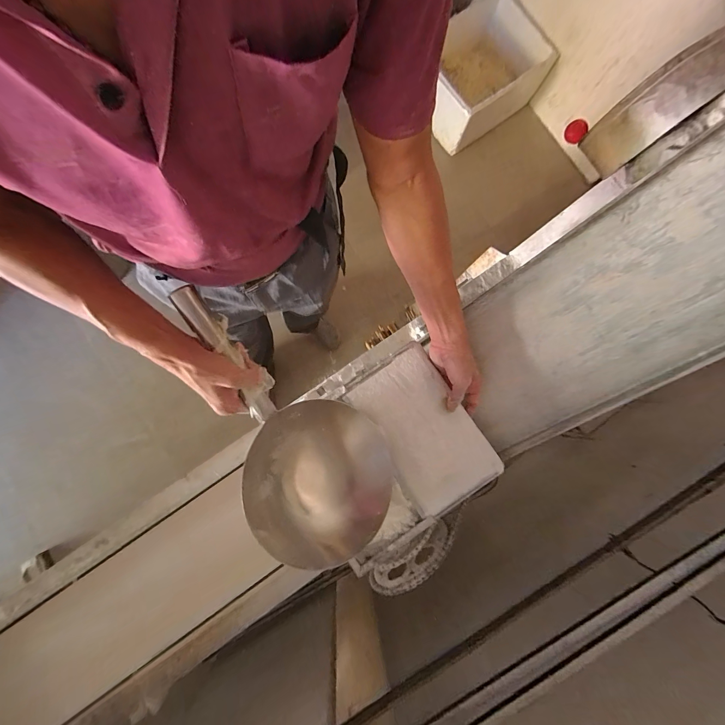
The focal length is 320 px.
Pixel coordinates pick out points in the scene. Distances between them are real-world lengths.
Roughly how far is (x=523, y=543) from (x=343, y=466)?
0.924 metres

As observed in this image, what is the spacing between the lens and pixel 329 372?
141.9cm

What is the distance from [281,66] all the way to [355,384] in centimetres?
43.6

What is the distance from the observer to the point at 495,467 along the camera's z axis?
562mm

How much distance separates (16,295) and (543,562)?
2251 millimetres

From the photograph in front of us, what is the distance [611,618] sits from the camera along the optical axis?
45.0cm

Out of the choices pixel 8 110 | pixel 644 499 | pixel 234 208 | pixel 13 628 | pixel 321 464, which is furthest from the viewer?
pixel 644 499

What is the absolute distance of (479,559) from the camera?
108.9 centimetres

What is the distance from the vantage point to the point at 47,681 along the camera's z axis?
2.396ft

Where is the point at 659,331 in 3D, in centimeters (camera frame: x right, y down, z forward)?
(44.2, -4.7, 48.2)

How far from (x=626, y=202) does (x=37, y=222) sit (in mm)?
733

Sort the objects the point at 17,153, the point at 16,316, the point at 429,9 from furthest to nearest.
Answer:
1. the point at 16,316
2. the point at 429,9
3. the point at 17,153

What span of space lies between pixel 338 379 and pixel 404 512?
0.315m

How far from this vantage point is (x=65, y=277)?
36.3 centimetres

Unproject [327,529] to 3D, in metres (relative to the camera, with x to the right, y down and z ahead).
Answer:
(-0.049, 0.236, 0.456)

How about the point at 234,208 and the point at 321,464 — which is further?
the point at 321,464

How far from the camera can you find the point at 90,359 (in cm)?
137.9

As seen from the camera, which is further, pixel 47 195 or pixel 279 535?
pixel 279 535

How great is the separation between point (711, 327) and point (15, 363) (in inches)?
86.18

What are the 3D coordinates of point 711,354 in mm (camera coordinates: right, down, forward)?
(498, -12, 462)

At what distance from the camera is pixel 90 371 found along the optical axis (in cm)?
138.4

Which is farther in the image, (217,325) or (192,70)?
(217,325)

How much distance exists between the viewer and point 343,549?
17.78 inches
